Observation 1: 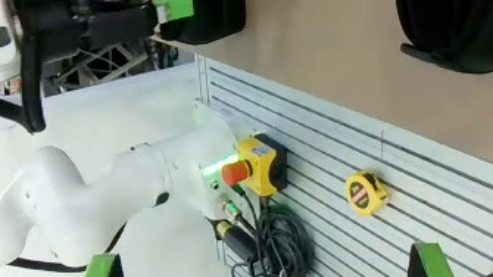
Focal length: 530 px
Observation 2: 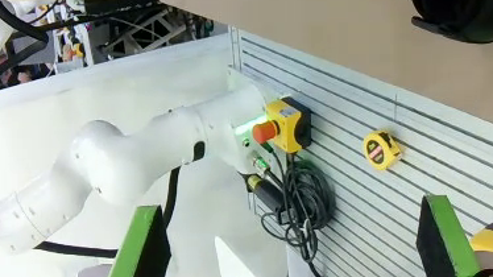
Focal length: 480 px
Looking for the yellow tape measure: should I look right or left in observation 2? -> right
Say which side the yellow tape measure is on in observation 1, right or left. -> right
